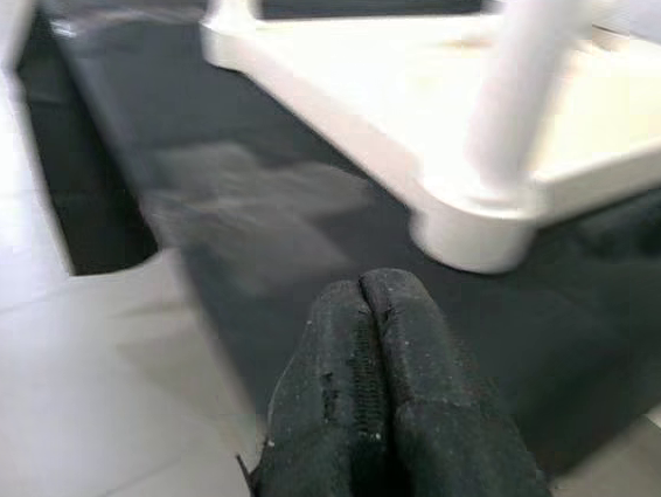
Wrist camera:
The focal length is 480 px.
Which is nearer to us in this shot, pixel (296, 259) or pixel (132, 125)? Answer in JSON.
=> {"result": "pixel (296, 259)"}
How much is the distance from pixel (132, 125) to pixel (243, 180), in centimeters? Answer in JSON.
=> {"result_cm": 12.9}
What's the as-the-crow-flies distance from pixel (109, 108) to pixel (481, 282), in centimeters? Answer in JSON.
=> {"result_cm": 31.0}
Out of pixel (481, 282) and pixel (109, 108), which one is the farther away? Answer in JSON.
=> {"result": "pixel (109, 108)"}
